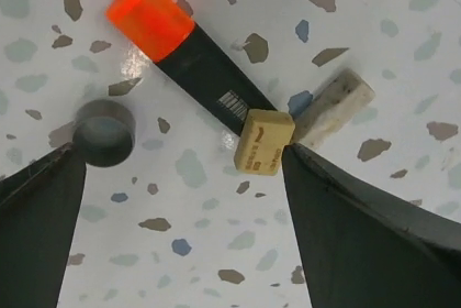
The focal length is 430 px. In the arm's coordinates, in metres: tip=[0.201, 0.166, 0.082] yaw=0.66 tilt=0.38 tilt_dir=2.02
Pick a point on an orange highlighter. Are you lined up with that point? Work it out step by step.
Orange highlighter: at (189, 52)
Where the gripper would land: (171, 75)
Gap right in the image ≈ 0.008 m
Gap up in the image ≈ 0.012 m
Image right, in the arm's axes = (cos(yaw), sin(yaw)) = (cos(0.66), sin(0.66)) = (0.790, 0.613)
Image up, in the arm's axes = (-sin(yaw), cos(yaw)) = (-0.613, 0.790)
Move = gap right × image right + gap up × image up = 0.008 × (0.790, 0.613) + 0.012 × (-0.613, 0.790) = (-0.001, 0.014) m
New position = tip + move = (0.201, 0.166) + (-0.001, 0.014) = (0.200, 0.180) m
Distance to move = √((-0.001)² + 0.014²) = 0.014 m
Lined up (within 0.02 m)? 0.014 < 0.02, so yes
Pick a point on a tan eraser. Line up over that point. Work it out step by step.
Tan eraser: at (262, 141)
Where the gripper would land: (171, 75)
Gap right in the image ≈ 0.044 m
Gap up in the image ≈ -0.032 m
Image right, in the arm's axes = (cos(yaw), sin(yaw)) = (cos(0.66), sin(0.66)) = (0.790, 0.613)
Image up, in the arm's axes = (-sin(yaw), cos(yaw)) = (-0.613, 0.790)
Move = gap right × image right + gap up × image up = 0.044 × (0.790, 0.613) + (-0.032) × (-0.613, 0.790) = (0.054, 0.002) m
New position = tip + move = (0.201, 0.166) + (0.054, 0.002) = (0.255, 0.168) m
Distance to move = √(0.054² + 0.002²) = 0.054 m
Lined up to begin with (within 0.02 m)? 0.054 ≥ 0.02, so no
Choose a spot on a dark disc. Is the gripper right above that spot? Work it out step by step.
Dark disc: at (103, 133)
Where the gripper would land: (171, 75)
Gap right in the image ≈ -0.036 m
Gap up in the image ≈ -0.034 m
Image right, in the arm's axes = (cos(yaw), sin(yaw)) = (cos(0.66), sin(0.66)) = (0.790, 0.613)
Image up, in the arm's axes = (-sin(yaw), cos(yaw)) = (-0.613, 0.790)
Move = gap right × image right + gap up × image up = -0.036 × (0.790, 0.613) + (-0.034) × (-0.613, 0.790) = (-0.008, -0.049) m
New position = tip + move = (0.201, 0.166) + (-0.008, -0.049) = (0.193, 0.117) m
Distance to move = √((-0.008)² + (-0.049)²) = 0.050 m
Lined up (within 0.02 m)? 0.050 ≥ 0.02, so no
